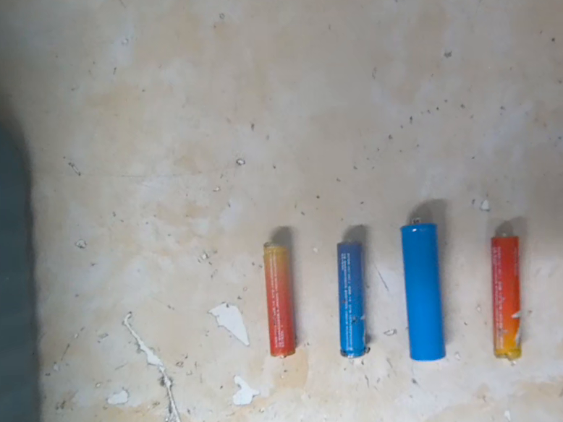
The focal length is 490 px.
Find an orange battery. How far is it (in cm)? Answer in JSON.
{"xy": [274, 252], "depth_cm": 19.4}
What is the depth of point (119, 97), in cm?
21.0
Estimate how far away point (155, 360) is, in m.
0.215
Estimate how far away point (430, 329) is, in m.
0.184
